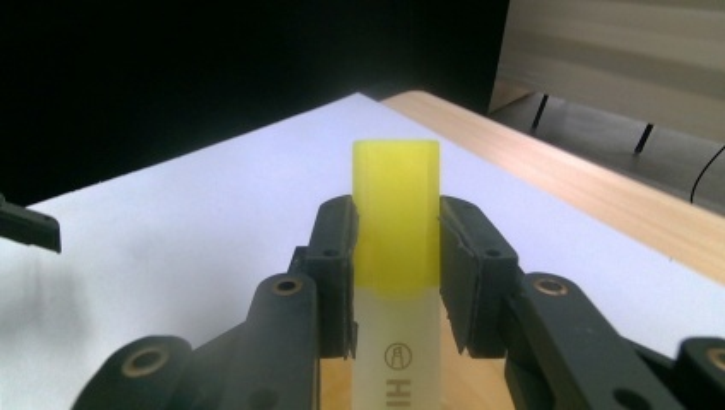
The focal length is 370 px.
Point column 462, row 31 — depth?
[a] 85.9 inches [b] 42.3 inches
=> [b] 42.3 inches
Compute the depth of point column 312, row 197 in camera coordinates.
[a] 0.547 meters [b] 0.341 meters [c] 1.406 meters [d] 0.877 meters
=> [b] 0.341 meters
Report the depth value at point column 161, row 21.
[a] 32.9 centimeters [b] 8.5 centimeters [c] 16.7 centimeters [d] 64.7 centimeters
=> [d] 64.7 centimeters
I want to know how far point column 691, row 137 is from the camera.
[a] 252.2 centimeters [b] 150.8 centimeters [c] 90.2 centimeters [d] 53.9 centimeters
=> [b] 150.8 centimeters
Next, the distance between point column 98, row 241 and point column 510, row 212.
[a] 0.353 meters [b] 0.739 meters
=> [a] 0.353 meters
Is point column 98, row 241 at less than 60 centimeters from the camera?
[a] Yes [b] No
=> [a] Yes
